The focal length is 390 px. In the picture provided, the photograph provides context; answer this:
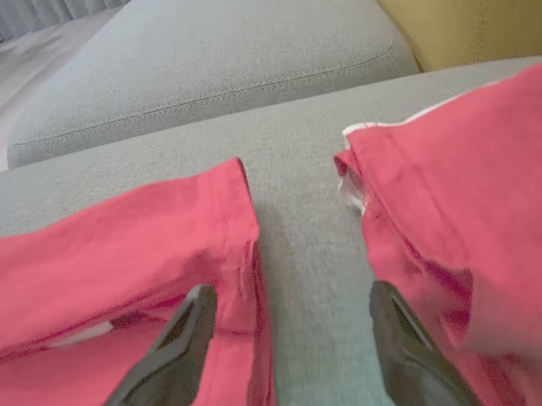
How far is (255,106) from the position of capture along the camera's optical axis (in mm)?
463

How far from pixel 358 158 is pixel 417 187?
0.029m

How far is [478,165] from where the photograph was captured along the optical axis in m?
0.127

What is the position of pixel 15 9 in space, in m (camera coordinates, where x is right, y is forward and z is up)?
(-2.046, 3.359, 1.539)

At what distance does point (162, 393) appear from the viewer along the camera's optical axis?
7.0cm

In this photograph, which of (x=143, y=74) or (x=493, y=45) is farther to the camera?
(x=143, y=74)

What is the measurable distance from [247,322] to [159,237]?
0.193 ft

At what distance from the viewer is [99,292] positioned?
0.474 feet

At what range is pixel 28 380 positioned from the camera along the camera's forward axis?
0.453ft

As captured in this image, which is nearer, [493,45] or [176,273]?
[176,273]

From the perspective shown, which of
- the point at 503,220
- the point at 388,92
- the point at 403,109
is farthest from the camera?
the point at 388,92

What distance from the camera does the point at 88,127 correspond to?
492 mm

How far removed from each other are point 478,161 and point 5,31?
4.245m

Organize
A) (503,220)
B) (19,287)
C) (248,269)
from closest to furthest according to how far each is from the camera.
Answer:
1. (503,220)
2. (248,269)
3. (19,287)

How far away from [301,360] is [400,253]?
0.050 metres

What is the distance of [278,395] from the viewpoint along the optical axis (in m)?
0.119

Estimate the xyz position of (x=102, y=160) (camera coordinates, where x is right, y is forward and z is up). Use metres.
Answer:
(-0.125, 0.299, 0.031)

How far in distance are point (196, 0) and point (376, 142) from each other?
66.8 cm

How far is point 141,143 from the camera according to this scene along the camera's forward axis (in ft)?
1.025

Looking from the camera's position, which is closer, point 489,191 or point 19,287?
point 489,191

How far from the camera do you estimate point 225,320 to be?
129mm

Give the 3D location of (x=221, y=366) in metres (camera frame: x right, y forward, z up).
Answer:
(-0.017, 0.121, -0.054)

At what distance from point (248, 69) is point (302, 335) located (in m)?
0.395
